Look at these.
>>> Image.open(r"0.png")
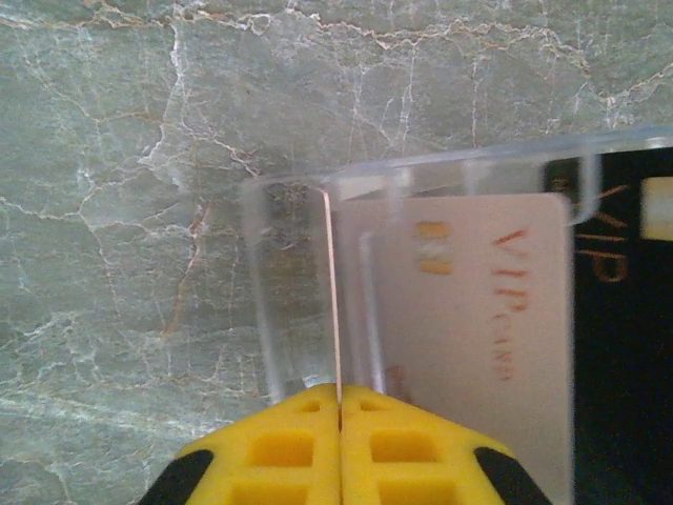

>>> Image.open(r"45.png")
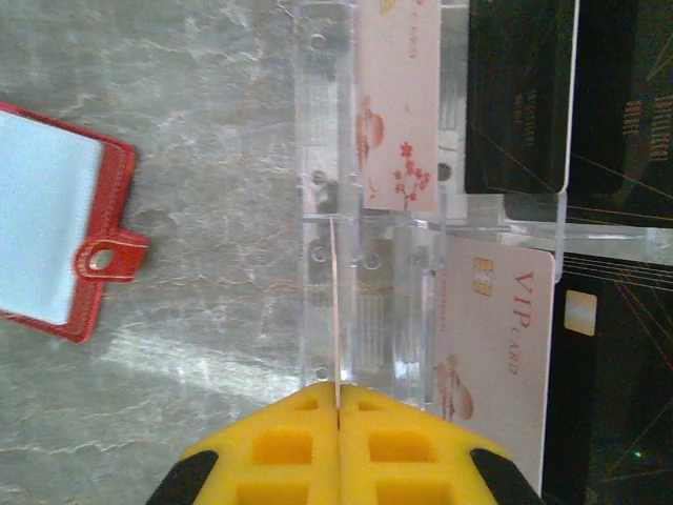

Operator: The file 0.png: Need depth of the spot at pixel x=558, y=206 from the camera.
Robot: 61 mm
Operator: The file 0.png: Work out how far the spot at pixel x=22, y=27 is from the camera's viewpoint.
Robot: 108 mm
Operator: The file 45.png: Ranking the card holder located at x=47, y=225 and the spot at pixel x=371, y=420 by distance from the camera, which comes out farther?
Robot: the card holder located at x=47, y=225
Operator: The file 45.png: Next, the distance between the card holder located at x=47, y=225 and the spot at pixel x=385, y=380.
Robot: 182 mm
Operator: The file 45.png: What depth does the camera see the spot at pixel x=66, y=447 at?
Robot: 223 mm
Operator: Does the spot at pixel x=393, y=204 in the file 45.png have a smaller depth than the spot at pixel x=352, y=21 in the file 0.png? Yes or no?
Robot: no
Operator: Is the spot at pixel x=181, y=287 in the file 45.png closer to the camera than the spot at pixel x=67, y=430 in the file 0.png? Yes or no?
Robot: no
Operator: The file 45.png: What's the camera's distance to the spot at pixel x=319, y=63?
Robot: 191 mm
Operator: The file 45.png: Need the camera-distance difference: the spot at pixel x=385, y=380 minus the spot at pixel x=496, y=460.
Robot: 146 mm
